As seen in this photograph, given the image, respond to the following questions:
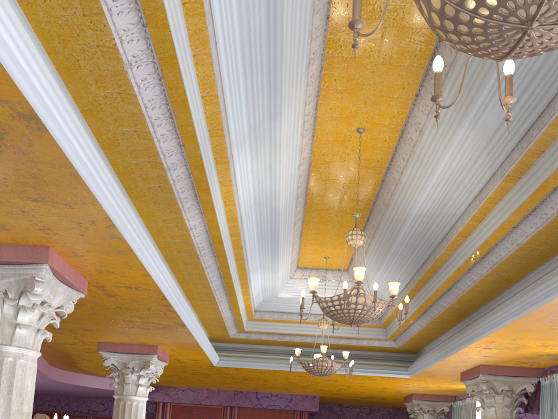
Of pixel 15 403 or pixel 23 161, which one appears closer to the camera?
pixel 23 161

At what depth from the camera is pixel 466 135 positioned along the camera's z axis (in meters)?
5.50

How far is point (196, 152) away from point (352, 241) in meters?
1.89

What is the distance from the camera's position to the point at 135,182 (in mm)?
5175

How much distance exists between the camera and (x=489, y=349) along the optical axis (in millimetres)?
8203

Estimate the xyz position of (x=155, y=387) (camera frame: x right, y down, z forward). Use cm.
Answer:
(-354, 495, 1567)

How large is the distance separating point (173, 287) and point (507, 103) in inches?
186

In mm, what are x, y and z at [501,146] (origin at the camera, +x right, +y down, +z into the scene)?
(1940, -515, 5406)

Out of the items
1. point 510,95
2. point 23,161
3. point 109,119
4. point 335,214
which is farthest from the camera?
point 335,214

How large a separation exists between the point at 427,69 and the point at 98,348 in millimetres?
6807

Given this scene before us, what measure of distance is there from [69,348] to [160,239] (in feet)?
17.0

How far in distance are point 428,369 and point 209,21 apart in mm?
8041

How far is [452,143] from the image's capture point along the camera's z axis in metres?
5.63

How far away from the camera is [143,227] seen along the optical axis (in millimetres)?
6110

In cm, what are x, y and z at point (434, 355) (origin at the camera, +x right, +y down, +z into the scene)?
(262, 240, 942)

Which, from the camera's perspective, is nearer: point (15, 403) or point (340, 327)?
point (15, 403)

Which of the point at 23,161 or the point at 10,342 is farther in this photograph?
the point at 10,342

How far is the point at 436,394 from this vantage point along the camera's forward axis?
13.7m

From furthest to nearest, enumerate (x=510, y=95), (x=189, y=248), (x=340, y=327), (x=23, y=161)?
(x=340, y=327) → (x=189, y=248) → (x=23, y=161) → (x=510, y=95)

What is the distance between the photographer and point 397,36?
520 centimetres

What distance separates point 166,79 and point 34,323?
107 inches

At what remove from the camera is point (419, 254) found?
314 inches

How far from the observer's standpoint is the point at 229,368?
11544 millimetres
